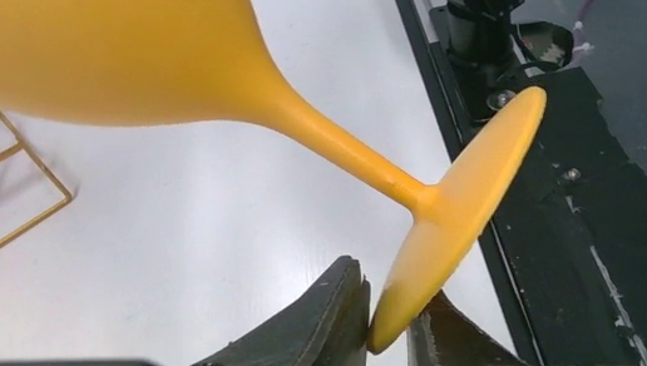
depth at the surface at [272, 79] = 13.3 centimetres
closer one (the surface at [359, 29], the surface at [110, 326]) = The surface at [110, 326]
the surface at [578, 186] depth from viewpoint = 42.5 centimetres
the surface at [346, 118] depth value = 55.0 centimetres
distance camera to the surface at [342, 242] = 45.1 centimetres
the surface at [563, 208] depth estimate = 41.6 centimetres
